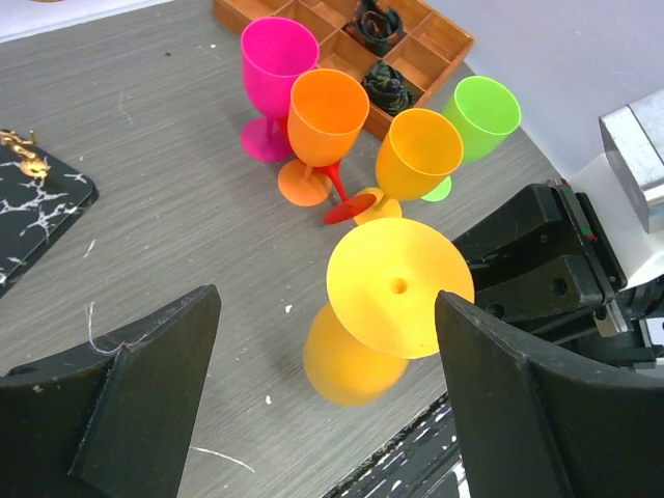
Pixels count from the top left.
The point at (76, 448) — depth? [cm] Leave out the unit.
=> 6.7
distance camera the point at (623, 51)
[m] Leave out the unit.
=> 0.578
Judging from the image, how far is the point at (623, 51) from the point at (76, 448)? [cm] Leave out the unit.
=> 75.8
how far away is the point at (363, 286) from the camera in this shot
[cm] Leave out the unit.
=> 20.1
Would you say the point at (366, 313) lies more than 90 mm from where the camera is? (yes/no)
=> Yes
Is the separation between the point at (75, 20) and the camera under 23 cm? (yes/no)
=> No
